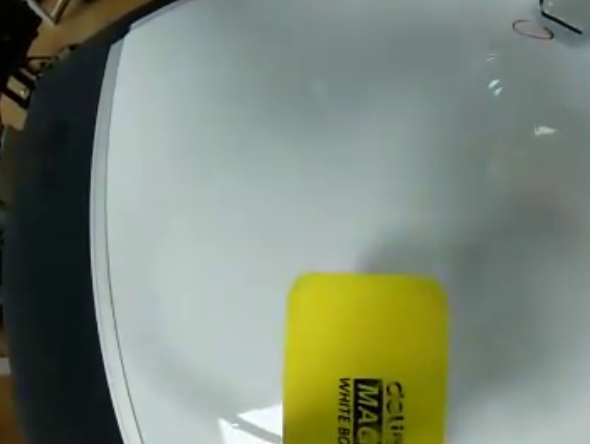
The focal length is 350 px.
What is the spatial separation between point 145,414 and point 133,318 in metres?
0.061

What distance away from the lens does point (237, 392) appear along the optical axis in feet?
0.579

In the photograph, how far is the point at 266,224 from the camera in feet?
0.665

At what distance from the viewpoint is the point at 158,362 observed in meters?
0.193

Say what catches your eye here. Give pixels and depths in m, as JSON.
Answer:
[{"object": "eraser", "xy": [365, 429], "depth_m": 0.080}]

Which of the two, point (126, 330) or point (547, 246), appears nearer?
point (547, 246)

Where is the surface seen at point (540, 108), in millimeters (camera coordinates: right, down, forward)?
(158, -88, 191)

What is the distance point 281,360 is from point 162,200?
13.0 cm

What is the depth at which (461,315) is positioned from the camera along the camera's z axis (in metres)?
0.163

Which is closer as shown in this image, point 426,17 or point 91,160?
point 426,17

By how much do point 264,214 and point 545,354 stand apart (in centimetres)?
17.7

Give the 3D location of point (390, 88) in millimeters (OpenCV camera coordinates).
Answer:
(58, -90, 216)

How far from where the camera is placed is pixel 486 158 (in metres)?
0.187

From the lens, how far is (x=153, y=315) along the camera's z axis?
0.203 metres

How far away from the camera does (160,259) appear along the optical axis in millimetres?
213

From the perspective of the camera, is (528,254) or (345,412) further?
(528,254)

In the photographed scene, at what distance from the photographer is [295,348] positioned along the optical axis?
0.302ft
